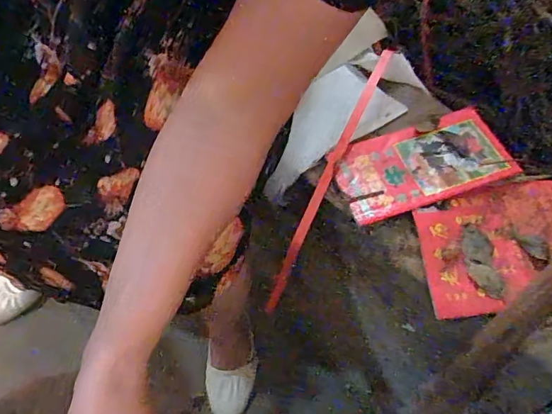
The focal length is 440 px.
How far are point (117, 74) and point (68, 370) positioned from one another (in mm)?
667

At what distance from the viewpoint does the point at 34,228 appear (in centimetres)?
42.4

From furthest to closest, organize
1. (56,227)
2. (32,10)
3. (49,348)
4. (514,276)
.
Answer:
(49,348) → (32,10) → (56,227) → (514,276)

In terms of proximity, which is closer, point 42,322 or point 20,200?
point 20,200

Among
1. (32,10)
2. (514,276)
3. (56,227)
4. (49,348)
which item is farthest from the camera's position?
(49,348)

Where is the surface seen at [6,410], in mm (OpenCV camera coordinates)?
(-489, 370, 831)

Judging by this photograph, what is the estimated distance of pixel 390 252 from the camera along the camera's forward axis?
0.407 m

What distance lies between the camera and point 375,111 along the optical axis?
1.578 feet

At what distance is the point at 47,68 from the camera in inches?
19.21

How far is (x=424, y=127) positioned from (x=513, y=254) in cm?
15.6

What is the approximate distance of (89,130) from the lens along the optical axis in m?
0.466

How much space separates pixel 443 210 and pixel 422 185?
3.1 centimetres

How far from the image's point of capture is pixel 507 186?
426 millimetres

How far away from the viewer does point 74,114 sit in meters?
0.473

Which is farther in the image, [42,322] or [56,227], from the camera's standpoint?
[42,322]

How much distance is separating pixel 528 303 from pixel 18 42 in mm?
550

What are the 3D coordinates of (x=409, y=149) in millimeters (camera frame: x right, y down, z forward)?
(136, -58, 445)

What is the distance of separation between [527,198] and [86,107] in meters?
0.452

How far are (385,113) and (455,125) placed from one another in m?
0.076

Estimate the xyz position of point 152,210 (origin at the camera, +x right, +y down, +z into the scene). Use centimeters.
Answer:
(-9.2, 0.2, 33.7)

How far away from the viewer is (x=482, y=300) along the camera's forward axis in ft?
1.204

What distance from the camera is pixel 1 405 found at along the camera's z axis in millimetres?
834
